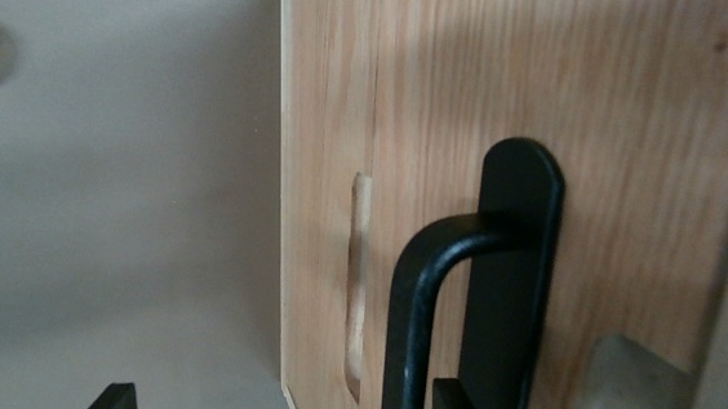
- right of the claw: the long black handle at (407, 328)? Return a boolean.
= true
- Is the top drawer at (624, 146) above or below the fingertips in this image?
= above
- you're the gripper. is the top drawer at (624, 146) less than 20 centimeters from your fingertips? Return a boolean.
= true
